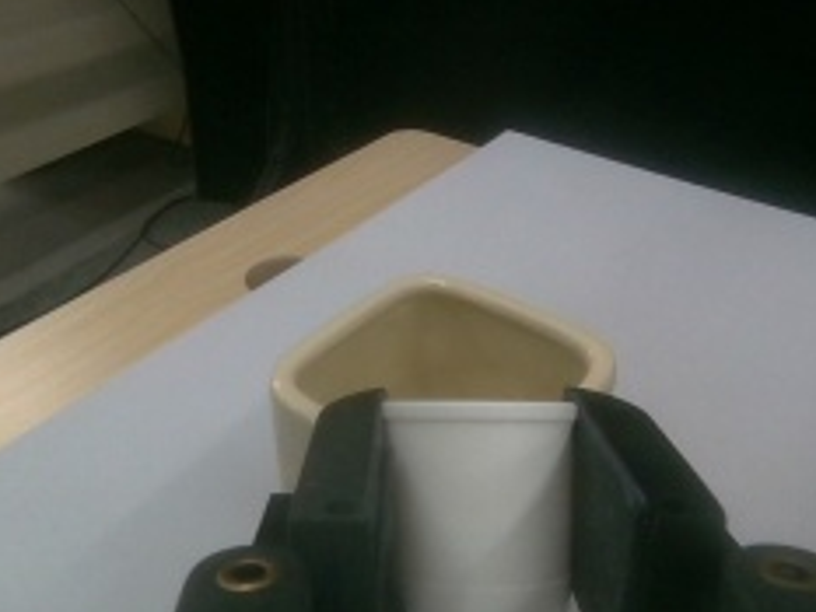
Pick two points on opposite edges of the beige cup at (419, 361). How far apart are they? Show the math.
True span ≈ 9.0 cm
Edges: (274, 406), (558, 318)
Span in the image = √((558 − 274)² + (406 − 318)²) = 297 px
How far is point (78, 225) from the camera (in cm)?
183.4
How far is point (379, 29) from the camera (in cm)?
119.0
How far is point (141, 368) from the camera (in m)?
0.381
